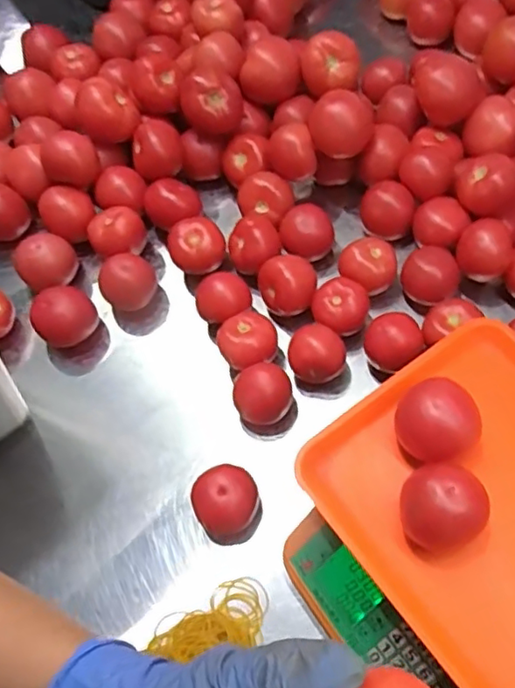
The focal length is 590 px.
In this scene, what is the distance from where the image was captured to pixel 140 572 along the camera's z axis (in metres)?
0.580

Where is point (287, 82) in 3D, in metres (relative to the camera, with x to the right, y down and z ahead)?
(0.040, -0.318, 0.759)

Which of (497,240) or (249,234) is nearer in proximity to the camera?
(497,240)

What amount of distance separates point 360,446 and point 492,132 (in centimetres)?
43.5

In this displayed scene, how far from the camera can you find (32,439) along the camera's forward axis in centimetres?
65.2

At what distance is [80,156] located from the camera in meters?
0.739

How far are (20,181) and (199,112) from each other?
24.5cm

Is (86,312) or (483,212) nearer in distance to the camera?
(483,212)

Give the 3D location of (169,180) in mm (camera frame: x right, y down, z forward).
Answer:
(-101, -190, 737)

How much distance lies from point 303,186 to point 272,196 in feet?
0.432

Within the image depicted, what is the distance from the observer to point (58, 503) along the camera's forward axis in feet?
2.019

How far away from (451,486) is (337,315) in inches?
10.71

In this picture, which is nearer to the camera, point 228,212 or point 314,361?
point 314,361

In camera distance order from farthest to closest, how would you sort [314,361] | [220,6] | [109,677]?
[220,6]
[314,361]
[109,677]

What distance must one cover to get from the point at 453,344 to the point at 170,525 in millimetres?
329

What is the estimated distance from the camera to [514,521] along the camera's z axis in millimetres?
449

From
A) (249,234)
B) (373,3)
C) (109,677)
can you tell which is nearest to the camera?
(109,677)

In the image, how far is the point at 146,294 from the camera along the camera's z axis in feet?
2.337

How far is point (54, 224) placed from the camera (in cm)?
75.5

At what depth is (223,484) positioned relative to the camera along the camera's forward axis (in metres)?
0.549

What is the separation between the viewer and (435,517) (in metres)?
0.397

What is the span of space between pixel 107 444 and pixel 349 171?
0.433 meters

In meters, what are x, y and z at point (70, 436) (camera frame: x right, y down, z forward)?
(-0.198, 0.101, 0.655)
